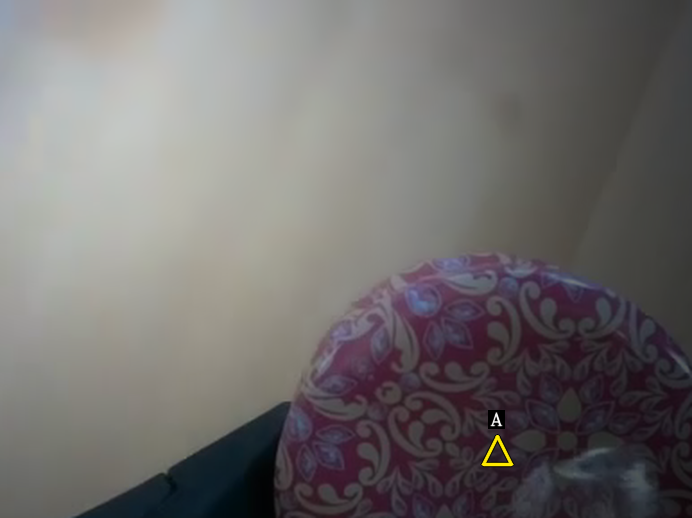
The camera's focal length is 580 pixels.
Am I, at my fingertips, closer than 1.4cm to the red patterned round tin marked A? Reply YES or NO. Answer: NO
